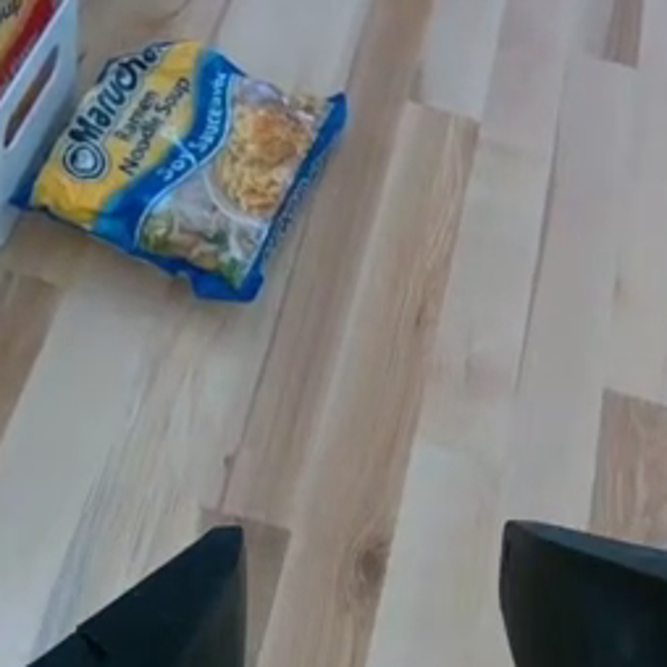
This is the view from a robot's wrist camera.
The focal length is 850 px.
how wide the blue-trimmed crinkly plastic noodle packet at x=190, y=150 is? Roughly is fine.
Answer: Maybe 4 in.
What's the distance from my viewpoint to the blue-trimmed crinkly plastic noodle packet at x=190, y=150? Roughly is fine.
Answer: Roughly 16 in.
